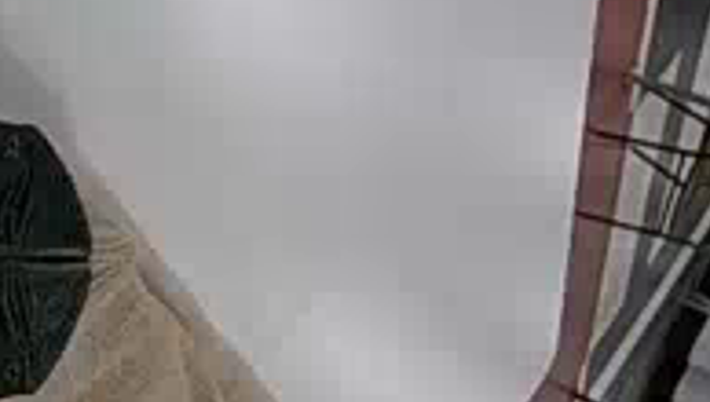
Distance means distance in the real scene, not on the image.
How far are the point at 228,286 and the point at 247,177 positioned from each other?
49mm

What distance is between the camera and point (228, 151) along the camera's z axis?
0.981ft

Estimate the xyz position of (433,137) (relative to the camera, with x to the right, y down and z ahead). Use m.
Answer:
(0.042, -0.033, 0.428)

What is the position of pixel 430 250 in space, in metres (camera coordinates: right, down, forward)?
(0.046, 0.031, 0.484)

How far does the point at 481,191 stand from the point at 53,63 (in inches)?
13.09

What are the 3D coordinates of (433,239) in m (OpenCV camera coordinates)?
(0.048, 0.024, 0.481)

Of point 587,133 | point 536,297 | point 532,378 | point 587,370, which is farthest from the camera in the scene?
point 587,370

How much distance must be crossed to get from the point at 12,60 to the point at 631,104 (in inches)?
149.65

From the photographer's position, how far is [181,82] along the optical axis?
26.7 centimetres

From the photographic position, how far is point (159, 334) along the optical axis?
0.960 ft

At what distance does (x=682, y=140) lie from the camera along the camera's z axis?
4.58 meters

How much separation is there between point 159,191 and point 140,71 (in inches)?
1.80

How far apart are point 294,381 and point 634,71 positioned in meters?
3.48

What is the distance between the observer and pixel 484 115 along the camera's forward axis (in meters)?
0.47

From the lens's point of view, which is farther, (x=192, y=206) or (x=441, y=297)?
(x=441, y=297)

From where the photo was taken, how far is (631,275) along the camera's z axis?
17.448 feet

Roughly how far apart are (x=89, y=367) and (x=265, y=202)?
0.10 meters

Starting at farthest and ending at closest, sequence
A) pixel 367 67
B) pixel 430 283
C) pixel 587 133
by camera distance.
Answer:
pixel 587 133 > pixel 430 283 > pixel 367 67

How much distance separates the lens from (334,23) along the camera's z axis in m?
0.32

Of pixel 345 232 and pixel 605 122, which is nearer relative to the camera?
pixel 345 232

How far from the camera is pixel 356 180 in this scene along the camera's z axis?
0.38 meters

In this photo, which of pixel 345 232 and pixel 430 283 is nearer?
pixel 345 232

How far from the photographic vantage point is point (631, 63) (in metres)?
3.51
